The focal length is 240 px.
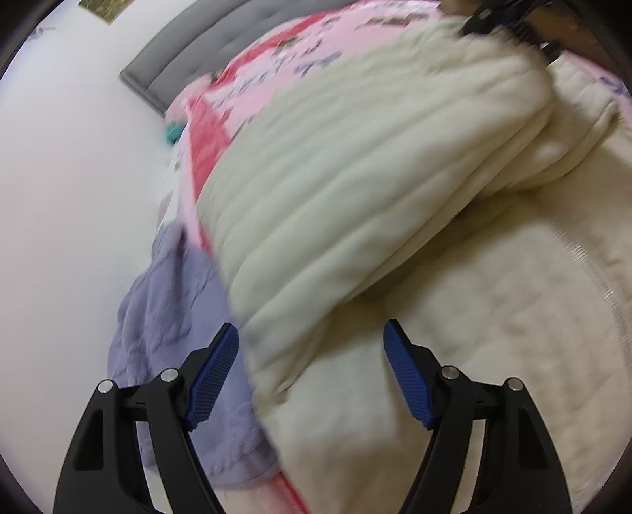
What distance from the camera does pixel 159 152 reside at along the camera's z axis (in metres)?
0.92

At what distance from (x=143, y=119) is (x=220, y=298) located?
138.0 centimetres

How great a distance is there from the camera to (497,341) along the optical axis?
92 mm

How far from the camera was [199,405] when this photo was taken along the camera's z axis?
64 millimetres

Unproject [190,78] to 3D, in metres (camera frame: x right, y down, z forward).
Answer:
(-0.766, -1.185, 1.035)

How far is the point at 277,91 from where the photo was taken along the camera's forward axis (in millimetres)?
463

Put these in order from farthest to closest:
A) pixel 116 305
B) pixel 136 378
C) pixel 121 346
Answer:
1. pixel 116 305
2. pixel 121 346
3. pixel 136 378

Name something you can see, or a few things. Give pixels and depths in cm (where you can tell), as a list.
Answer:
- grey headboard [178, 67]
- cream quilted jacket [356, 178]
- lavender cloth [170, 308]: 23.6 cm

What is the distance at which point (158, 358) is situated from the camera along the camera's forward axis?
0.21 meters

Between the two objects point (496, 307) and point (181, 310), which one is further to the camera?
point (181, 310)

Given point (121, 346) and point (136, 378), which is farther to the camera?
point (121, 346)

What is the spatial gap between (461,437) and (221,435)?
0.20 m

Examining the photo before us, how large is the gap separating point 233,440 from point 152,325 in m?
0.15

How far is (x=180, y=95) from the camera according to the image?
3.179 feet

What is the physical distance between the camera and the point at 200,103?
83.4 centimetres

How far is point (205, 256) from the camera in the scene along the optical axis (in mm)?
281

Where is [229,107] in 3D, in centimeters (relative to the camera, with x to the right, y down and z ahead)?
(-25.8, -49.2, 60.4)

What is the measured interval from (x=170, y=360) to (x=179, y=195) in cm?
45.1
